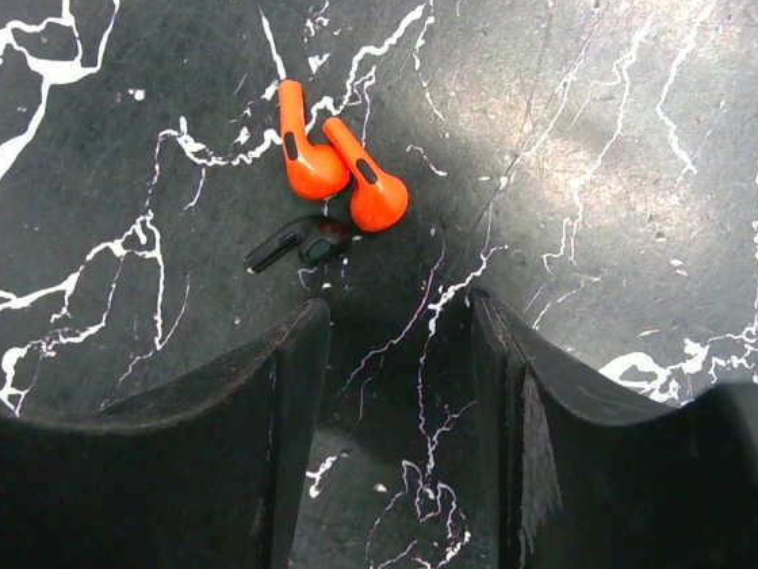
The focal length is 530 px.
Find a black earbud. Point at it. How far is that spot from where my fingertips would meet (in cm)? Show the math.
Where the fingertips would meet: at (399, 309), depth ≈ 14.9 cm
Black earbud: at (321, 237), depth ≈ 14.5 cm
Forward = object depth − fingertip depth = 14.5 − 14.9 = -0.4 cm
Right of the fingertips ≈ -2.1 cm
Down from the fingertips ≈ -2.0 cm
Distance = √(forward² + right² + down²) = √((-0.4)² + (-2.1)² + (-2.0)²) = 2.9 cm
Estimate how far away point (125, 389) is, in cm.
16.4
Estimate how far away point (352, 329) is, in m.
0.158
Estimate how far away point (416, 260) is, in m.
0.154
